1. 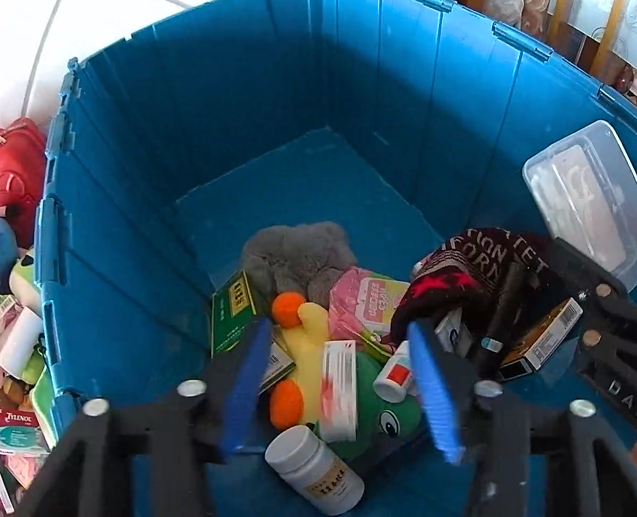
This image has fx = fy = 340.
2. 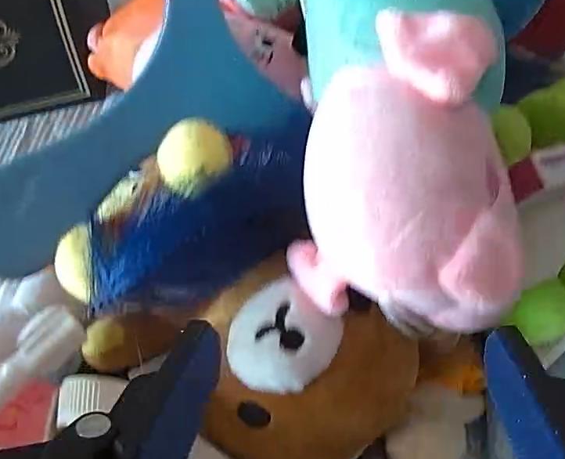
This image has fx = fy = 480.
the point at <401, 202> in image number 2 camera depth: 137 millimetres
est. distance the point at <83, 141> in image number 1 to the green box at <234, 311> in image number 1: 212 millimetres
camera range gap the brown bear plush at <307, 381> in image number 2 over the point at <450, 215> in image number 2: 43 millimetres
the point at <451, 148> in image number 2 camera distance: 140 millimetres
